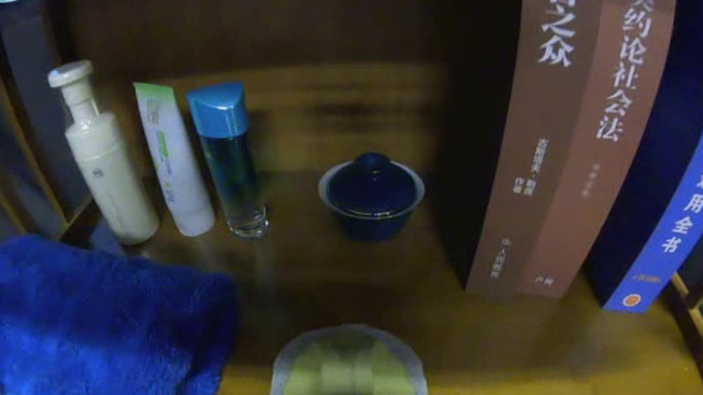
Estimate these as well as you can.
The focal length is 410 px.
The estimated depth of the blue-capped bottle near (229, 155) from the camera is 26.5 centimetres.
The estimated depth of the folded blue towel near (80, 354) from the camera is 16.0 centimetres.
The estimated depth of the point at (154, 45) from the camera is 31.3 centimetres.
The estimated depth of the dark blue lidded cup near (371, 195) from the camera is 28.4 centimetres.
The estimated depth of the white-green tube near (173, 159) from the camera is 27.8 centimetres.
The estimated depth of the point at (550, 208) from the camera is 20.9 centimetres.
